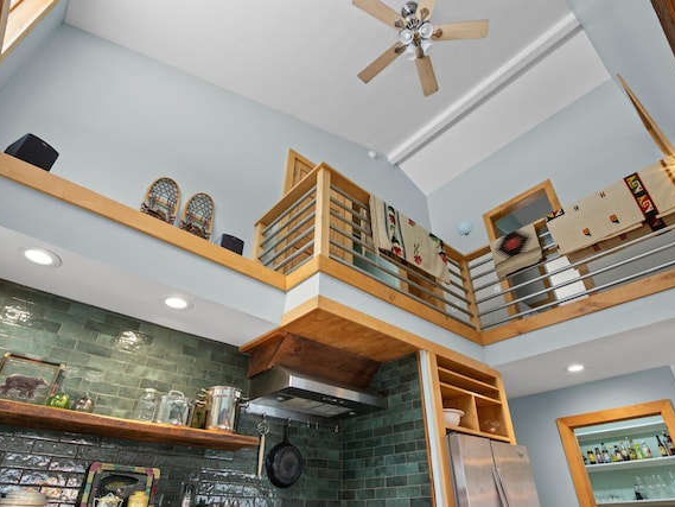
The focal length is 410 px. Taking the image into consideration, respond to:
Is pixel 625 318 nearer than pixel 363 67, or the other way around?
pixel 625 318

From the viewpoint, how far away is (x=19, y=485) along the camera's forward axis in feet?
7.20

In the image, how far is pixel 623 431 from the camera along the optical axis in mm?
4629

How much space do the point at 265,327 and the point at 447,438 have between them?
5.03 ft

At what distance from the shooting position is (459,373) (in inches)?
145

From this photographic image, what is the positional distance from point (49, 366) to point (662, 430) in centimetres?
586

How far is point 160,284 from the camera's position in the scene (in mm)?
2416

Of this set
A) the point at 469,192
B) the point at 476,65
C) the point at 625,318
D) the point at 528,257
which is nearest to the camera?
the point at 625,318

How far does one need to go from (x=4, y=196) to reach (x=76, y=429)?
1.33 meters

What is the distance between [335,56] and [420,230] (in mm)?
2189

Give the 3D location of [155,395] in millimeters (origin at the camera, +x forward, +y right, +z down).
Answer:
(2774, -1215, 955)

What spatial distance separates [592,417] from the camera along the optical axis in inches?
157

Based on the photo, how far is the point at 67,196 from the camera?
2.21 meters

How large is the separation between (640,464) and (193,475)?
4.56 m

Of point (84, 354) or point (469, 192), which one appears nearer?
point (84, 354)

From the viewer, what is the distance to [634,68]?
3.11 meters

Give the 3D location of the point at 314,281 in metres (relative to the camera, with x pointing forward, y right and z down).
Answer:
(2.74, -0.15, 0.19)

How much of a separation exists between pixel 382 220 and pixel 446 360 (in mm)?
1307

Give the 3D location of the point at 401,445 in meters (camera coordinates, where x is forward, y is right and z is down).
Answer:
(3.12, 0.49, 1.47)

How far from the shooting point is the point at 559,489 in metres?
3.92

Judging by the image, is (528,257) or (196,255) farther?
(528,257)

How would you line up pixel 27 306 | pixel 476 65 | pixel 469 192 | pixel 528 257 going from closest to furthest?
pixel 27 306, pixel 528 257, pixel 476 65, pixel 469 192

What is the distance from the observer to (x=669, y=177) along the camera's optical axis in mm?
3314
